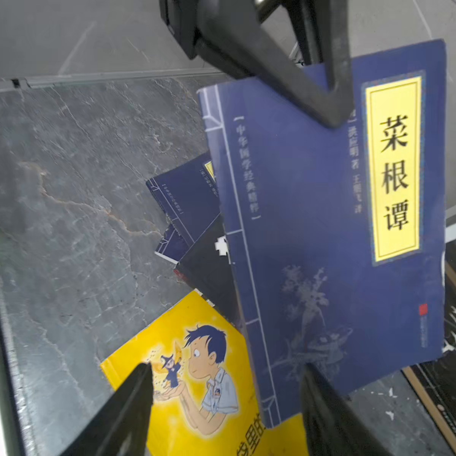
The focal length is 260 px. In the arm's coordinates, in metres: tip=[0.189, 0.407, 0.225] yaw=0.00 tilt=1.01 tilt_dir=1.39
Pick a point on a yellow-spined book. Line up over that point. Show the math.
Yellow-spined book: pixel (203, 418)
Where the gripper would land: (167, 382)
Error right in the image ≈ 0.037 m
Error up in the image ≈ -0.029 m
Image right, in the arm's axes = (cos(yaw), sin(yaw)) = (cos(0.00), sin(0.00)) = (1.000, 0.000)
Image up, in the arm's axes = (-sin(yaw), cos(yaw)) = (0.000, 1.000)
Move = error right × image right + error up × image up = 0.037 × (1.000, 0.000) + (-0.029) × (0.000, 1.000) = (0.037, -0.029) m
New position = tip + move = (0.189, 0.407) + (0.037, -0.029) = (0.226, 0.378) m
Length of the move = √(0.037² + (-0.029)²) = 0.047 m
Lined up before the move (within 0.02 m)? 0.047 ≥ 0.02, so no
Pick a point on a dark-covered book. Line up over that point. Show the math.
Dark-covered book: pixel (171, 249)
Where the gripper would land: (167, 382)
Error right in the image ≈ -0.012 m
Error up in the image ≈ 0.138 m
Image right, in the arm's axes = (cos(yaw), sin(yaw)) = (cos(0.00), sin(0.00)) = (1.000, 0.000)
Image up, in the arm's axes = (-sin(yaw), cos(yaw)) = (0.000, 1.000)
Move = error right × image right + error up × image up = -0.012 × (1.000, 0.000) + 0.138 × (0.000, 1.000) = (-0.012, 0.138) m
New position = tip + move = (0.189, 0.407) + (-0.012, 0.138) = (0.177, 0.545) m
Length of the move = √((-0.012)² + 0.138²) = 0.139 m
Lined up before the move (within 0.02 m)? 0.139 ≥ 0.02, so no
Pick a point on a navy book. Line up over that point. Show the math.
Navy book: pixel (333, 201)
Where the gripper would land: (167, 382)
Error right in the image ≈ 0.060 m
Error up in the image ≈ 0.079 m
Image right, in the arm's axes = (cos(yaw), sin(yaw)) = (cos(0.00), sin(0.00)) = (1.000, 0.000)
Image up, in the arm's axes = (-sin(yaw), cos(yaw)) = (0.000, 1.000)
Move = error right × image right + error up × image up = 0.060 × (1.000, 0.000) + 0.079 × (0.000, 1.000) = (0.060, 0.079) m
New position = tip + move = (0.189, 0.407) + (0.060, 0.079) = (0.249, 0.486) m
Length of the move = √(0.060² + 0.079²) = 0.099 m
Lined up before the move (within 0.02 m)? 0.099 ≥ 0.02, so no
